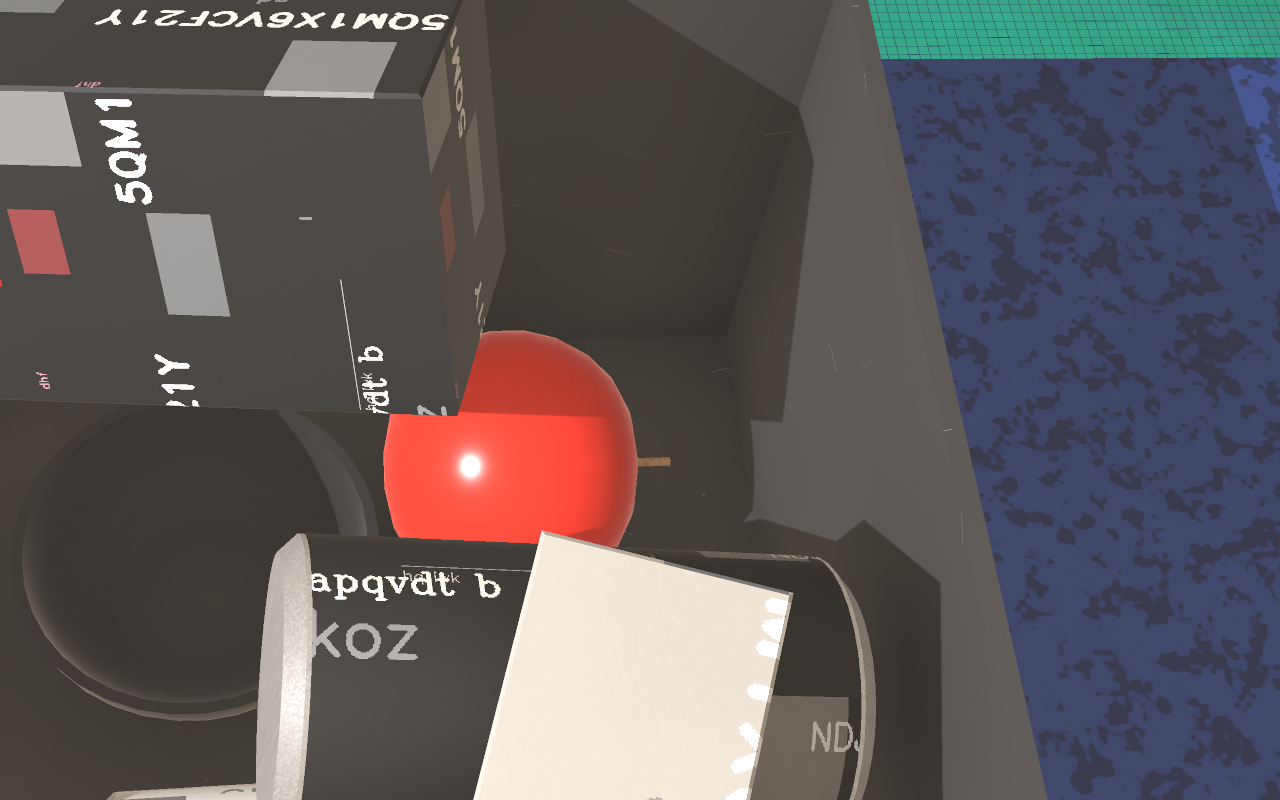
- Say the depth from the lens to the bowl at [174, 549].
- ~51.2 cm
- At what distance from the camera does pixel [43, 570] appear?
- ~48.1 cm
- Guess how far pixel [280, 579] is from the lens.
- ~35.8 cm
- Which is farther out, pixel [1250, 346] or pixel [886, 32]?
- pixel [886, 32]
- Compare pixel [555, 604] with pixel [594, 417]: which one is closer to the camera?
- pixel [555, 604]
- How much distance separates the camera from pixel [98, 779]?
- ~48.0 cm
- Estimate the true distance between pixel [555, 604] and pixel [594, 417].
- ~15.4 cm
